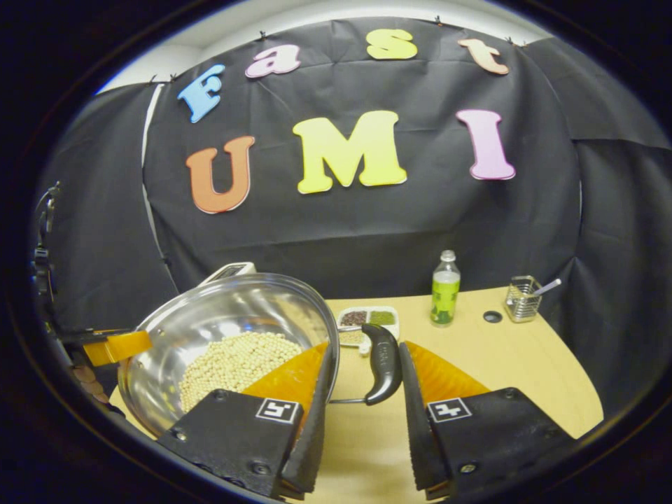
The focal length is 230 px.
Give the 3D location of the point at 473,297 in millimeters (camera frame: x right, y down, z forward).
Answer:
(399, 152, 556)

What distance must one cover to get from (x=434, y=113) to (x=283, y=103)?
0.530m

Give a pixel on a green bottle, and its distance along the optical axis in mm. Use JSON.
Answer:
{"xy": [444, 291], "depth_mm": 441}

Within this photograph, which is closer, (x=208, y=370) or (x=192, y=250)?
(x=208, y=370)

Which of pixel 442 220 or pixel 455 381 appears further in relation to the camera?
pixel 442 220

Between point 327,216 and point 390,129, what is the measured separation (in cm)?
39.5

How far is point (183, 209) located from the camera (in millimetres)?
701

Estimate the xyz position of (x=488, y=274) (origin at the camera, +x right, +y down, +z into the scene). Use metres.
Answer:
(0.544, 0.091, 0.671)

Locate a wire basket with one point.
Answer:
(522, 297)

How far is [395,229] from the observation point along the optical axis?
27.31 inches

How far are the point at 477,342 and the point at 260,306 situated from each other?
45.5 cm

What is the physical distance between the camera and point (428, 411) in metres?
0.058

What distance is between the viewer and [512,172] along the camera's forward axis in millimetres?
529

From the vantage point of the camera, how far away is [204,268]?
777 millimetres

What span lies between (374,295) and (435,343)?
0.367m

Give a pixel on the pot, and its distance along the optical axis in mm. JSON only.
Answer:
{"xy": [228, 308], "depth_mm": 259}

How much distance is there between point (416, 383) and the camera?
83mm

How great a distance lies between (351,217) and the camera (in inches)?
28.26

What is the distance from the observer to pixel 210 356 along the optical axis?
20.7cm

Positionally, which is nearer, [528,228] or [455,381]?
[455,381]
